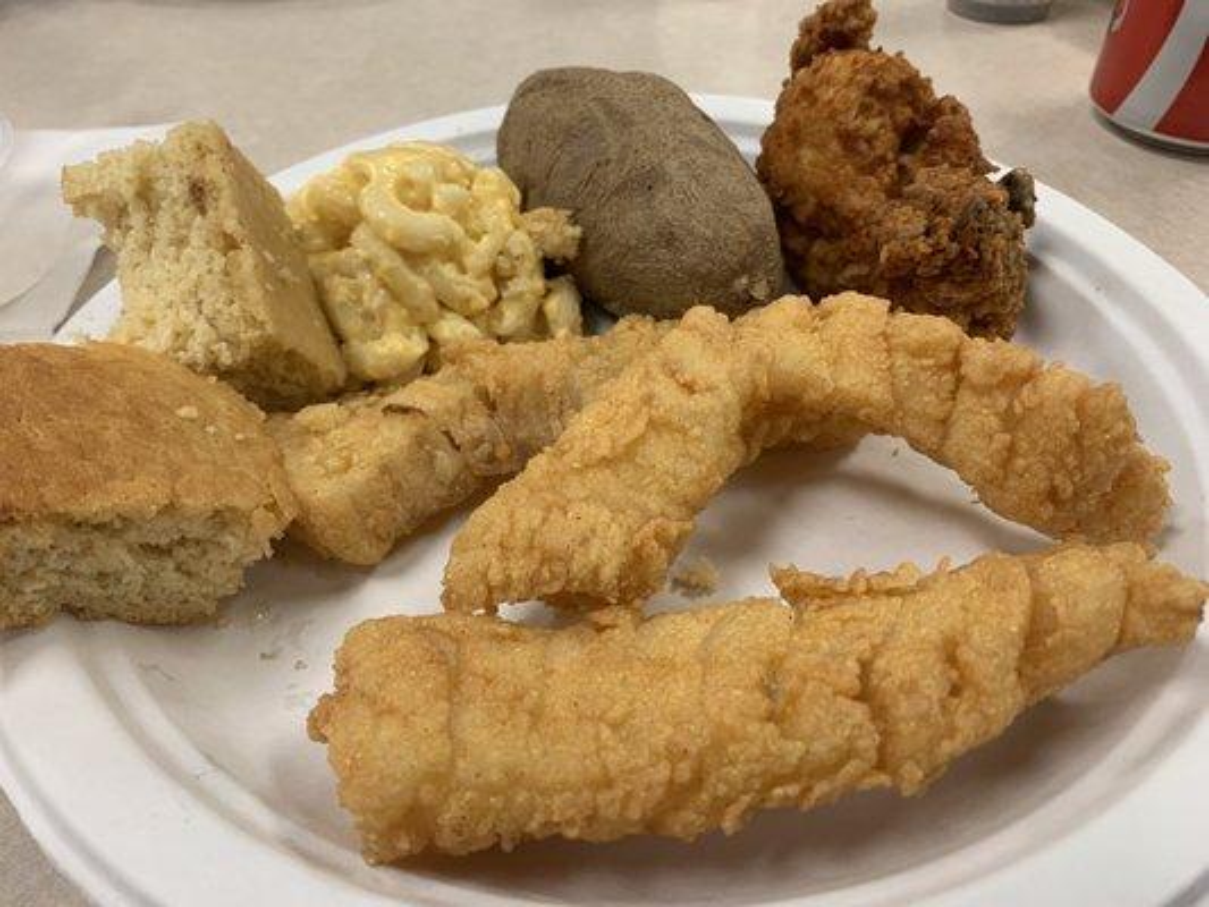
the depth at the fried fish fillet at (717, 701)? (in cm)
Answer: 31.6 cm.
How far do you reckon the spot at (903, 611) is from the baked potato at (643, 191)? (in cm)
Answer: 13.8 cm.
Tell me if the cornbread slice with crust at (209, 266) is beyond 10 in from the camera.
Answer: Yep.
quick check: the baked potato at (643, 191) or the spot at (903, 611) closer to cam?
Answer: The spot at (903, 611).
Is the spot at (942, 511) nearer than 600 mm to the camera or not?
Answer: Yep.
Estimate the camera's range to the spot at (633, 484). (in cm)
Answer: 36.0 cm.
